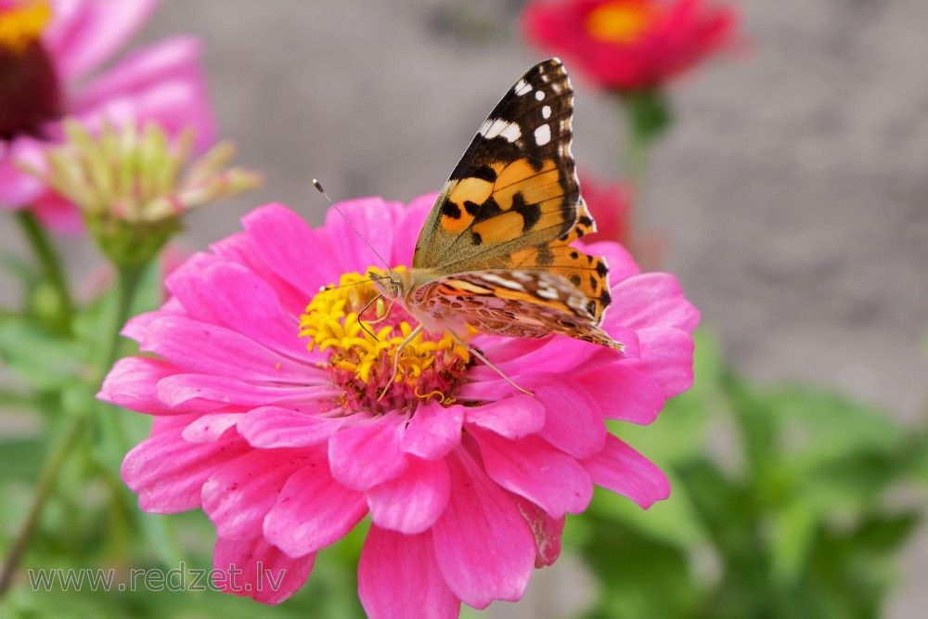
Range to the flower disc florets at <378, 347>, in metres? Tell me briefly.
Maybe 0.191 metres.
For this image, is the point at <237, 487> less than 0.08 metres away from the camera?
no
How far apart are the flower disc florets at <378, 347> and the pink petal at <232, 393> in real space, point to point, in metres? Answer in a sentence.
It comes to 0.023 metres.
quick q: the pink petal at <232, 393> under 0.4 metres from the cam?
yes
Which of the point at <80, 179> and the point at <206, 458> is the camera farther from? Tell me briefly.
Farther: the point at <80, 179>
I'd like the distance from the camera to the butterfly at <510, 231>. Measure in metres. Answer in a sentence.
Its depth is about 0.188 metres.
Say the depth of the point at <223, 511>. Measure in metres. Tell me briefly.
Around 0.163 metres.
